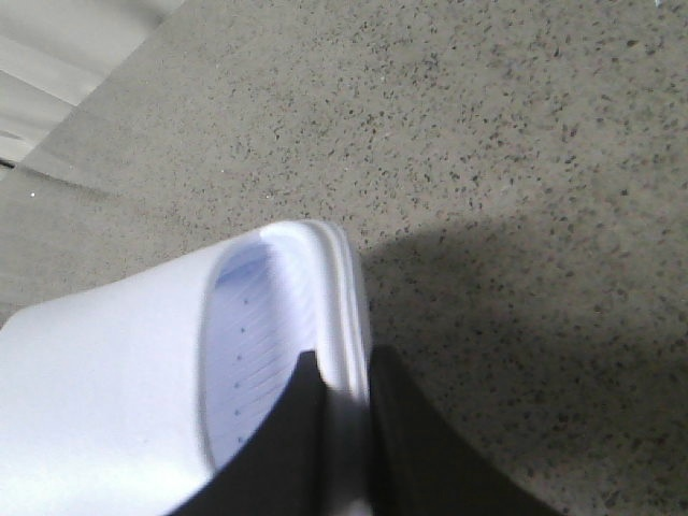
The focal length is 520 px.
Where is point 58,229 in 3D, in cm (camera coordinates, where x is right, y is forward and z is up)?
(-31.6, 57.9, 1.9)

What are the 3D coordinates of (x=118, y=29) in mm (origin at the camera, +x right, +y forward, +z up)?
(-239, 554, 226)

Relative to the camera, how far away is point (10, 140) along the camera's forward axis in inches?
29.54

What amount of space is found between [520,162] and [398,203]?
61 millimetres

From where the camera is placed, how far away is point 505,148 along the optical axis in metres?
0.218

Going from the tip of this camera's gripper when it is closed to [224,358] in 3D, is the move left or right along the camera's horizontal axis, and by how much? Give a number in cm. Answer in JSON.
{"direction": "left", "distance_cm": 3.9}

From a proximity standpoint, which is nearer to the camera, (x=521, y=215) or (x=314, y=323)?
(x=314, y=323)

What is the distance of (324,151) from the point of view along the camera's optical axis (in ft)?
0.987

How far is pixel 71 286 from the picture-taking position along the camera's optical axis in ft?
1.658

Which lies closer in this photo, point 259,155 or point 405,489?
point 405,489

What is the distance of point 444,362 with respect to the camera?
0.680 ft

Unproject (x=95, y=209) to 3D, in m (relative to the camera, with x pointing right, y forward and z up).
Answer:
(-0.249, 0.522, 0.037)

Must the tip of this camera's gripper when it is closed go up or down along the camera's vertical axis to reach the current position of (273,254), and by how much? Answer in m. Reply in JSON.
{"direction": "up", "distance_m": 0.030}

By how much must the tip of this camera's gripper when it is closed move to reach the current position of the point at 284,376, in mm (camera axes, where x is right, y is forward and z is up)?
(-20, 43, -8)

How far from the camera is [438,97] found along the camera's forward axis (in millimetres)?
252

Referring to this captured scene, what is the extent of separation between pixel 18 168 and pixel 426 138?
0.755m

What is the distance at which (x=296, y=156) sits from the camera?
31.7 cm

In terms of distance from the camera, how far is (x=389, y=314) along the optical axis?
0.763ft

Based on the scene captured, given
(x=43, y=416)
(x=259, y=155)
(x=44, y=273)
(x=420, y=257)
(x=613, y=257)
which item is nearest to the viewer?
(x=43, y=416)

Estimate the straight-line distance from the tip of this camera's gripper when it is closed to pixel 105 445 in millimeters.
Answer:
74

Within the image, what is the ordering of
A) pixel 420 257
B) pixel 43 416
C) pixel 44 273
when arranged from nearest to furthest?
pixel 43 416 → pixel 420 257 → pixel 44 273

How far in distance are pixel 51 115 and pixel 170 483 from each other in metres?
0.697

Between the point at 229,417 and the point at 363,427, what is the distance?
0.072 m

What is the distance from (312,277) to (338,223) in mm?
157

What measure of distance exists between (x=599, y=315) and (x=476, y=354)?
4.6 centimetres

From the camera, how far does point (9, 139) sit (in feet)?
2.454

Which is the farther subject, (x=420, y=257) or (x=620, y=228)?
(x=420, y=257)
